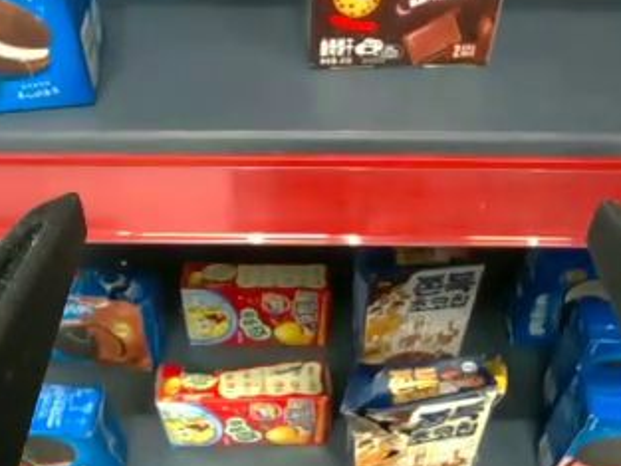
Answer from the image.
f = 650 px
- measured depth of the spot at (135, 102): 12.2 inches
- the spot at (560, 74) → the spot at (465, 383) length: 10.5 inches
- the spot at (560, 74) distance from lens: 13.1 inches
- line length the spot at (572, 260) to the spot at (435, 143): 16.7 inches
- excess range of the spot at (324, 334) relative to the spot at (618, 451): 5.8 inches
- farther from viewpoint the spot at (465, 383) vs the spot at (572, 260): the spot at (572, 260)
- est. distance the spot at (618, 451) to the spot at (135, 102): 18.7 inches
